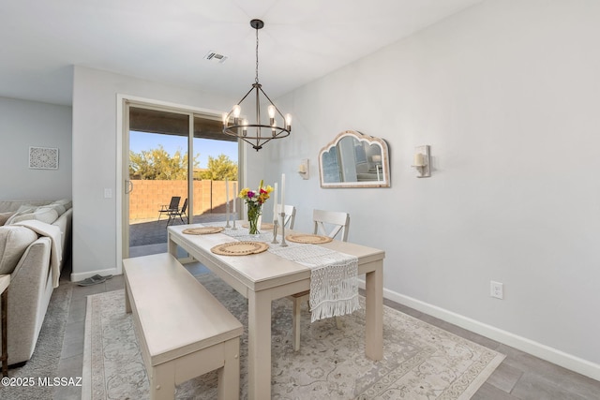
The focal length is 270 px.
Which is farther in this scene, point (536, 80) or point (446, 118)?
point (446, 118)

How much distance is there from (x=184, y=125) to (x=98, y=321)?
276 cm

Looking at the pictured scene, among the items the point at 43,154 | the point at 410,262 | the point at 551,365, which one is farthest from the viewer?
the point at 43,154

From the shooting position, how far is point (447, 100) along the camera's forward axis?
2229mm

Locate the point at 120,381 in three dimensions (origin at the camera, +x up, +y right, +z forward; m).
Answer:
(-1.01, -1.00, 1.52)

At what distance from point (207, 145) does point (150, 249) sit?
5.66 ft

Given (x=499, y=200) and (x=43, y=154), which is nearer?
(x=499, y=200)

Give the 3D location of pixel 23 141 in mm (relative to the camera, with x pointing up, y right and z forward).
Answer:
(928, -4408, 4348)

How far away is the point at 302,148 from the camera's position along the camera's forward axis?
375cm

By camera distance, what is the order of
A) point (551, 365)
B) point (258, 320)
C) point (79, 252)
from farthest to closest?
point (79, 252), point (551, 365), point (258, 320)

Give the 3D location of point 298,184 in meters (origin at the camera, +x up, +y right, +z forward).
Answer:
(0.23, -0.02, 3.85)

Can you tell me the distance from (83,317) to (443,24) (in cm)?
387

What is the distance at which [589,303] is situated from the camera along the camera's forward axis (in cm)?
160

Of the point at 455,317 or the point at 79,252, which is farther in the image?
the point at 79,252

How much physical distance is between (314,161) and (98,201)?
2707mm

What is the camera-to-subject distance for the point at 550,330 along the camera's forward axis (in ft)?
5.69

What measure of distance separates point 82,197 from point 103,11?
6.77ft

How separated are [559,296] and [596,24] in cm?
162

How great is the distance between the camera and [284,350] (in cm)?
182

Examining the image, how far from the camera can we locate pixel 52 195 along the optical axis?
4.57m

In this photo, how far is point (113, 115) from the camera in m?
3.38

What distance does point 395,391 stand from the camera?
145cm

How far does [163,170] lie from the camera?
153 inches
